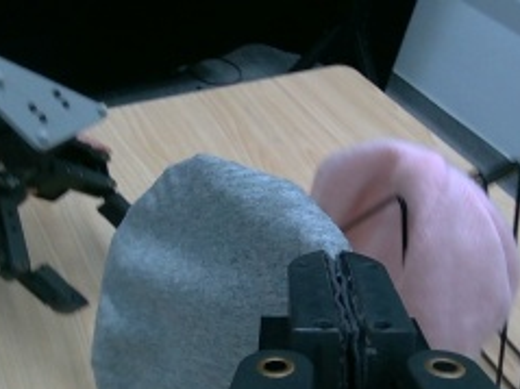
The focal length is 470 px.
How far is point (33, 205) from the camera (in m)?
0.447
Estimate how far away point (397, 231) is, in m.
0.265
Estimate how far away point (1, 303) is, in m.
0.373
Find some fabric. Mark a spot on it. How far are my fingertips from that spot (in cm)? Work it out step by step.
Where the fingertips would meet: at (330, 288), depth ≈ 11.2 cm
Fabric: at (455, 272), depth ≈ 24.6 cm
Ahead = object depth - fingertip depth = 24.6 - 11.2 = 13.4 cm
Right of the fingertips ≈ 7.6 cm
Down from the fingertips ≈ 0.0 cm
Distance = √(ahead² + right² + down²) = √(13.4² + 7.6² + 0.0²) = 15.4 cm
